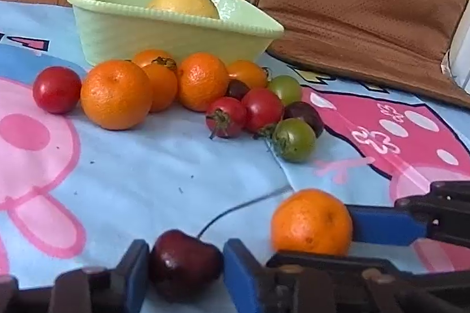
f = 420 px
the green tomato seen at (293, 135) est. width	2.6 centimeters.
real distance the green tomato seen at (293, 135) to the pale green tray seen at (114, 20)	14.2 centimeters.
